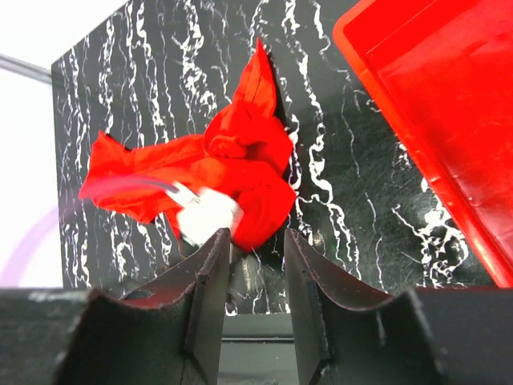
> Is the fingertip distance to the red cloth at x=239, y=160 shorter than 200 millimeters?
Nope.
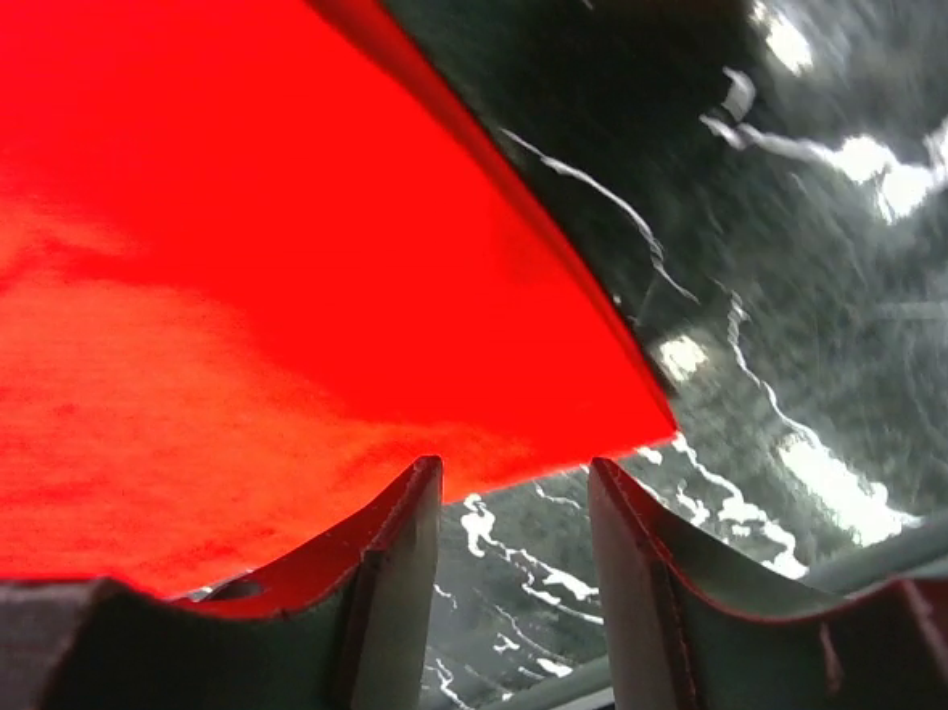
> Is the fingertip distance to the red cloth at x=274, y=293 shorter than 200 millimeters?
Yep.
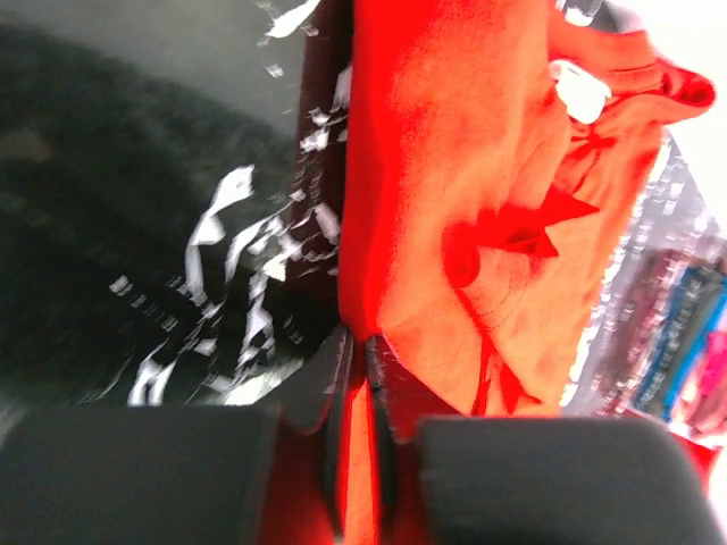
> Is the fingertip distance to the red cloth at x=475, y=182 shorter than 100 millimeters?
Yep.
